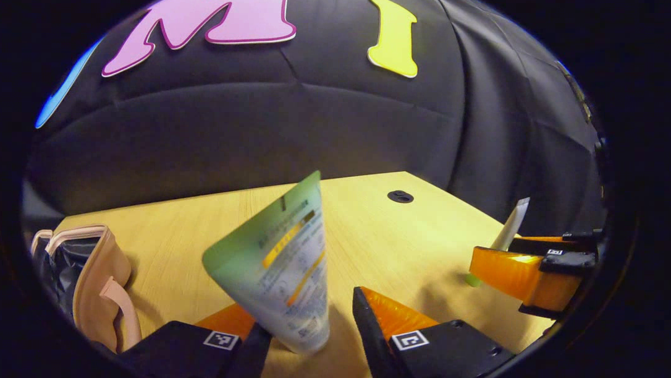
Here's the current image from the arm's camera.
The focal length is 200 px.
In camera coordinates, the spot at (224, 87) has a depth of 23.9 cm.
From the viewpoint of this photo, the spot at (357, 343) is 12.2 cm away.
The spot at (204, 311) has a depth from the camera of 12.8 cm.
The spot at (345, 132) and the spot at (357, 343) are 38.3 cm apart.
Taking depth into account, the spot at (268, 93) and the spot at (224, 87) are 7.5 cm apart.
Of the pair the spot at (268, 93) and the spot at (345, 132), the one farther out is the spot at (345, 132).
